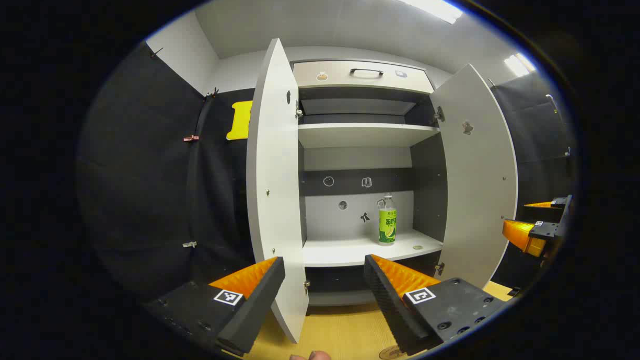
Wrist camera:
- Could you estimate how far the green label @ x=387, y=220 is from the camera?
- about 53.8 centimetres
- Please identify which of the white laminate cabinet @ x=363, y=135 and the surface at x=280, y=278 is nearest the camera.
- the surface at x=280, y=278
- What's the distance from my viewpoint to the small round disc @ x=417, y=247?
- about 46.1 centimetres
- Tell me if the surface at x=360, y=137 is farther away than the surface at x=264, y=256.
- yep
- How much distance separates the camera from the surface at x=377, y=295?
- about 8.6 centimetres
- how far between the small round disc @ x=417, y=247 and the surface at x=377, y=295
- about 50.6 centimetres
